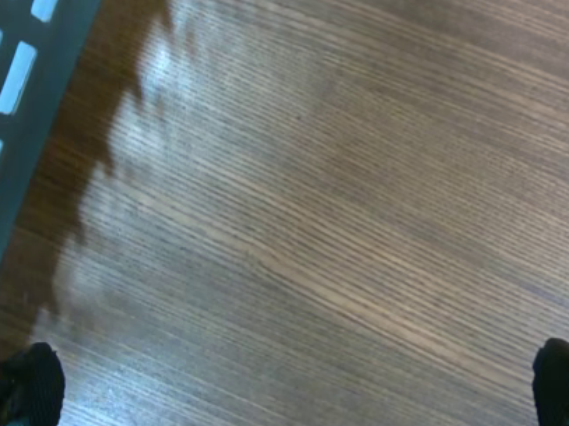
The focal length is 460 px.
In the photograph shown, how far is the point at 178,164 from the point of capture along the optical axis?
216 millimetres

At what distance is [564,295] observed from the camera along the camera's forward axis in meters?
0.201

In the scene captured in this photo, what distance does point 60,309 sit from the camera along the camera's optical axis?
0.224m

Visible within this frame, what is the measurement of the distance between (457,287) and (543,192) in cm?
5.8

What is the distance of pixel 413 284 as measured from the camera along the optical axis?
0.680 feet

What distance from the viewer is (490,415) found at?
0.206 meters

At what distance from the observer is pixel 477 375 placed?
0.676 feet

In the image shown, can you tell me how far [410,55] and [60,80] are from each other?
0.159 m

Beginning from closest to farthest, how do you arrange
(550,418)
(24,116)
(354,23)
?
(550,418)
(24,116)
(354,23)

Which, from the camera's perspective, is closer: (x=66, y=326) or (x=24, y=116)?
(x=24, y=116)

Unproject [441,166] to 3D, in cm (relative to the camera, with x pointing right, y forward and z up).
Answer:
(7.2, 20.5, 2.1)

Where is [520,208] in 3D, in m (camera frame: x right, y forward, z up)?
(0.108, 0.202, 0.002)

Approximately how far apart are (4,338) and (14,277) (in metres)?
0.031

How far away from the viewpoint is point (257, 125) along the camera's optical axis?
0.212m

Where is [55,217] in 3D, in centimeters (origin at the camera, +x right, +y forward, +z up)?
(-11.1, 22.2, -0.2)

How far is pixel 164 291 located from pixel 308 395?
0.276ft

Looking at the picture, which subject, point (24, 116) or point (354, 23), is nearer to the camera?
point (24, 116)

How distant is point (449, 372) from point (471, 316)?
0.028 m

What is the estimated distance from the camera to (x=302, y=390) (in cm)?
21.4

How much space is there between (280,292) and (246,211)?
0.041 metres

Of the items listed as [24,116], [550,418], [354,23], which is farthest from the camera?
[354,23]

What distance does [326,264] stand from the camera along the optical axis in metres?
0.211
